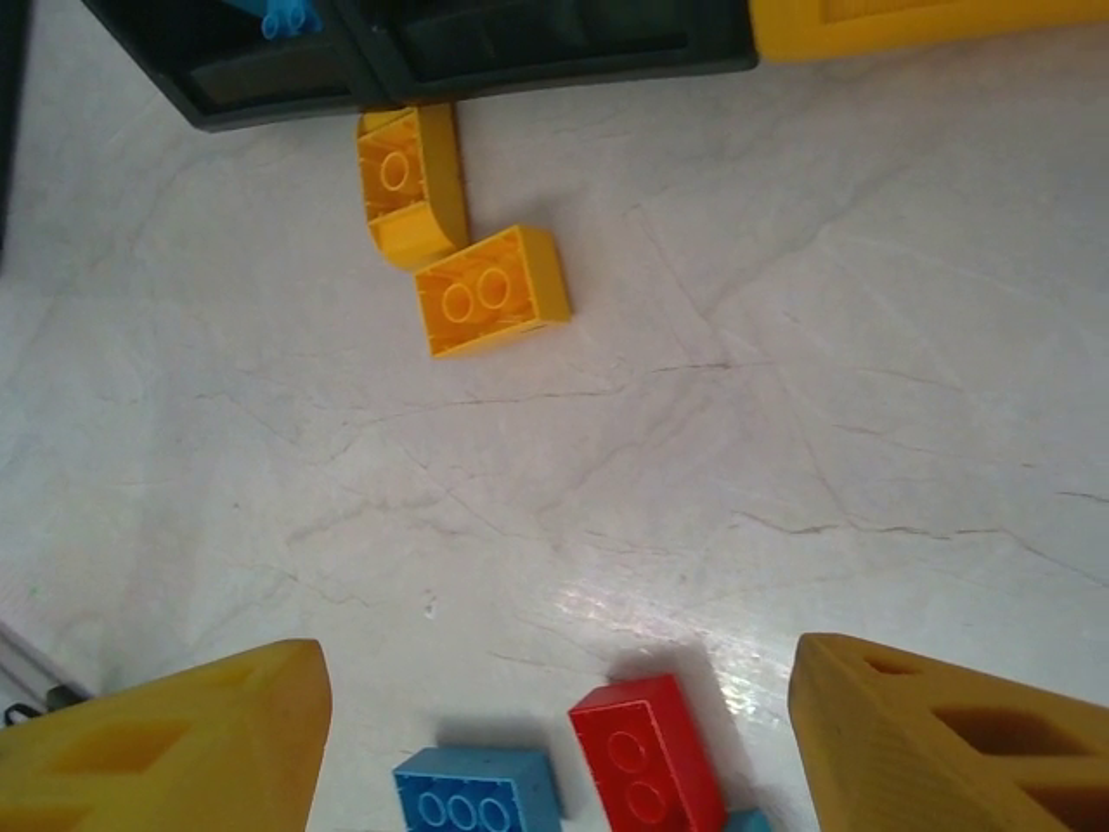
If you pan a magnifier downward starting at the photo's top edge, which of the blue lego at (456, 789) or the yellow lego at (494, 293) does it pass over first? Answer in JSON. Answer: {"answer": "the yellow lego"}
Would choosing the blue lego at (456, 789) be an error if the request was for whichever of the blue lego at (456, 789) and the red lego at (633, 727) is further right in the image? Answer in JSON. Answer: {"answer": "yes"}
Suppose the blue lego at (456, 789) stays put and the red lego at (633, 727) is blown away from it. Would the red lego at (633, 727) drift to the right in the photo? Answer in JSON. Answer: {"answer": "yes"}
